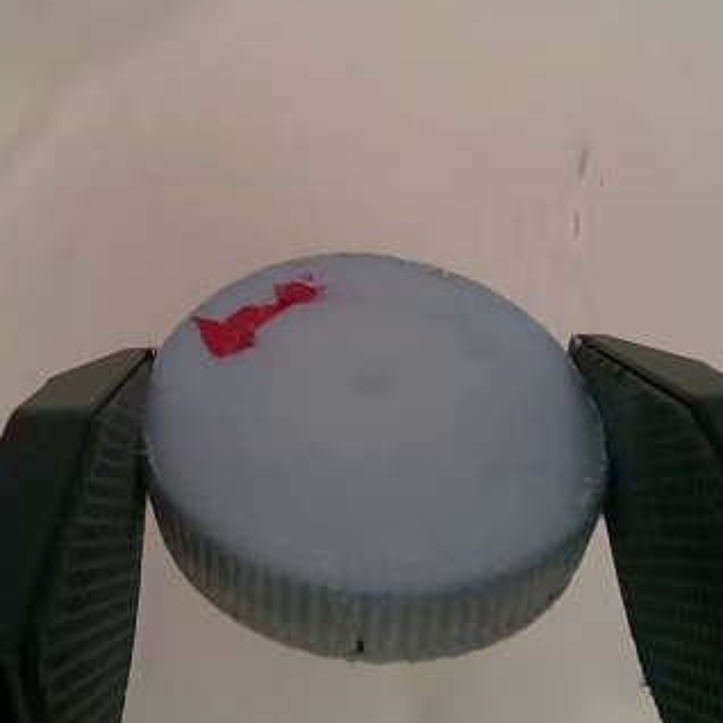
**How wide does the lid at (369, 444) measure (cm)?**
4.5 centimeters.

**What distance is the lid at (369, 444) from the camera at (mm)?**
87 millimeters.

